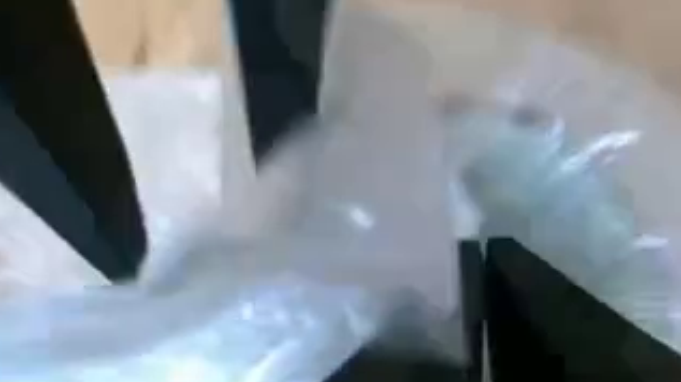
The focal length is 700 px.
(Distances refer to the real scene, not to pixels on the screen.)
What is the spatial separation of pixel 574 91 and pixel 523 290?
159 mm

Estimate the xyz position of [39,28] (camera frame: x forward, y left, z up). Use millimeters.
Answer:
(93, 38, 21)

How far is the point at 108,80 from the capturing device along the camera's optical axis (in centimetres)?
26.0

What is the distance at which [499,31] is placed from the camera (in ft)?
0.761

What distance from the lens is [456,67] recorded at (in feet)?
0.757

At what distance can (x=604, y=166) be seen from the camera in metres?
0.217

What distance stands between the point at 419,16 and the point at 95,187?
160mm

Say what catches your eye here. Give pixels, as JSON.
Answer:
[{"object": "wrap", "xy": [407, 211]}]

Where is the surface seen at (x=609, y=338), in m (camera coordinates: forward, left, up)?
(0.070, -0.028, -0.015)

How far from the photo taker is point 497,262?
9.2 centimetres

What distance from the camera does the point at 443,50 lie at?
0.234m

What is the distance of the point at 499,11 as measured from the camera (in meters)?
0.233

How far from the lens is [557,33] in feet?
0.750

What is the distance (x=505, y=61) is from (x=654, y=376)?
0.181m
